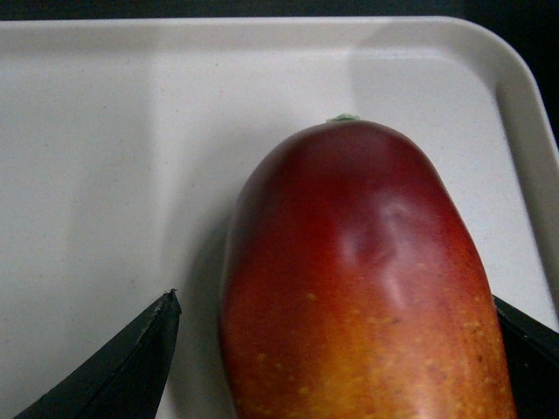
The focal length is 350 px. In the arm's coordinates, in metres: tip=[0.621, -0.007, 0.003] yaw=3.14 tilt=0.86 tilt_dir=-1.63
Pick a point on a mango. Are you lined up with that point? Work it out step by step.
Mango: at (358, 279)
Spot straight below the gripper: (318, 296)
Error right in the image ≈ 0.002 m
Error up in the image ≈ -0.001 m
Image right, in the arm's axes = (cos(yaw), sin(yaw)) = (cos(3.14), sin(3.14)) = (-1.000, 0.002)
Image up, in the arm's axes = (-sin(yaw), cos(yaw)) = (-0.002, -1.000)
Move = error right · image right + error up · image up = 0.002 · (-1.000, 0.002) + (-0.001) · (-0.002, -1.000) = (-0.002, 0.001) m
Target = tip + move = (0.621, -0.007) + (-0.002, 0.001) = (0.619, -0.006) m
Length of the move = √((-0.002)² + 0.001²) = 0.002 m
Lined up (within 0.02 m)? 0.002 < 0.02, so yes
